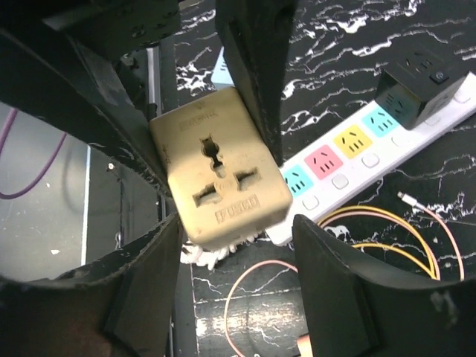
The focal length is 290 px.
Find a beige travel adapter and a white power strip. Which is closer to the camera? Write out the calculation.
Beige travel adapter: pixel (230, 191), depth ≈ 12.1 cm
White power strip: pixel (369, 144), depth ≈ 33.7 cm
Compare the depths: 12.1 < 33.7
Closer to the camera: beige travel adapter
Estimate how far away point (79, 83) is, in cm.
8.7
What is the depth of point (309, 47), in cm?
44.0
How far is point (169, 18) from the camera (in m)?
0.122
